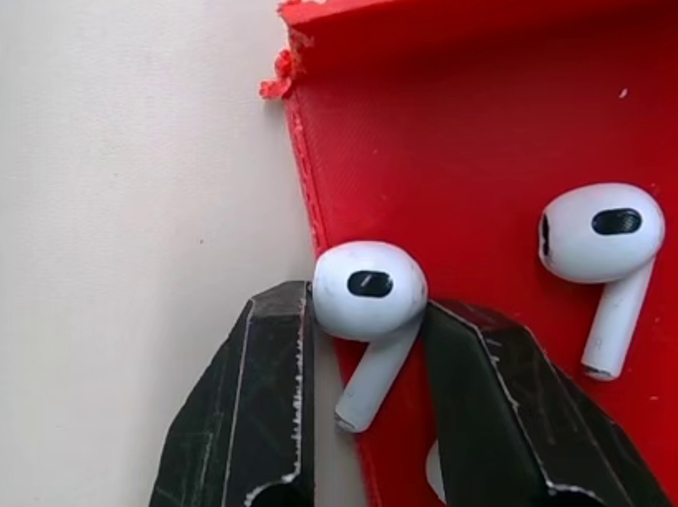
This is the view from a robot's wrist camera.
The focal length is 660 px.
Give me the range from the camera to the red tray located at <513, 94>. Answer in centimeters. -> 10.6 cm
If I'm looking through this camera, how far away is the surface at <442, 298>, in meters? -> 0.108 m
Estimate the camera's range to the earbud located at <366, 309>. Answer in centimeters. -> 8.9 cm
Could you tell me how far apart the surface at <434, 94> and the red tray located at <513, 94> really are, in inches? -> 0.5 in
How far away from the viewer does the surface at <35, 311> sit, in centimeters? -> 10.8 cm
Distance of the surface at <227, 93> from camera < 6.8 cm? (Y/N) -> N
